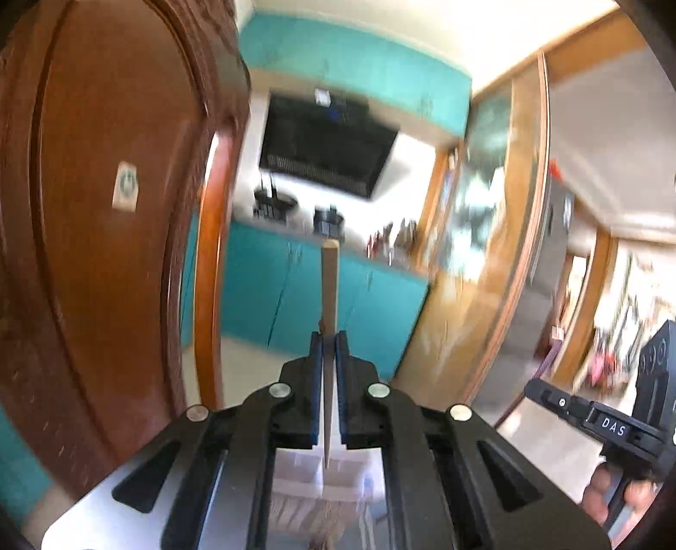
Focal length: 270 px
Operator: Tell me if the spot at pixel <473, 145> is beyond 1 m from the camera.
[A] Yes [B] No
Robot: A
Operator: Does the spot at pixel <303, 314> lie beyond 0.6 m of the camera?
[A] Yes [B] No
Robot: A
Operator: Is it the case that the spot at pixel <492, 252> is closer to the camera than the spot at pixel <375, 426>?
[A] Yes [B] No
Robot: B
Operator: Checking: how far is the spot at pixel <258, 179> from my camera right now?
[A] 1.9 m [B] 1.0 m
Robot: A
Operator: How long would a straight line from the spot at pixel <375, 426> to the spot at pixel <303, 314> be?
[A] 0.7 m [B] 1.5 m
Robot: B
Operator: Please give distance of the spot at pixel <402, 259> from the spot at pixel <473, 145>.
[A] 4.0 m [B] 1.0 m [C] 2.5 m [D] 1.6 m
Robot: B
Operator: Estimate how far from the lens the spot at pixel <402, 259> is.
[A] 2.0 m [B] 4.2 m [C] 18.3 m [D] 8.7 m
Robot: A
